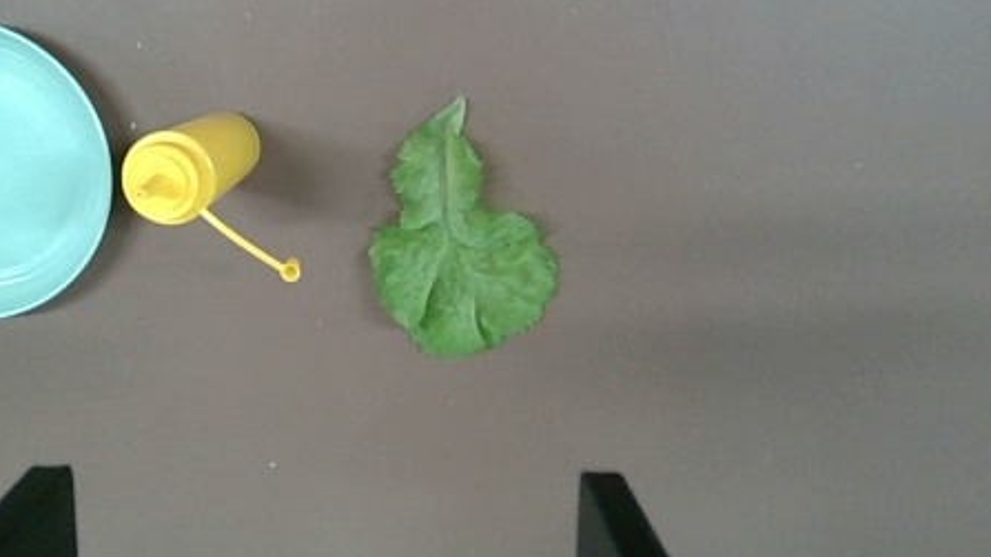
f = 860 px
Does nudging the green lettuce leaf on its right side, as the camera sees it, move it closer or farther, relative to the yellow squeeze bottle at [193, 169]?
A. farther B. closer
B
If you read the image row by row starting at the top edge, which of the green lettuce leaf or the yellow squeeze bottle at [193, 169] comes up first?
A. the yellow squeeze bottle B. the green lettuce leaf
A
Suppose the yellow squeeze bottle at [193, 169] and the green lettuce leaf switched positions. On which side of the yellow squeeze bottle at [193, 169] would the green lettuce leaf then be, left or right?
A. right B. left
B
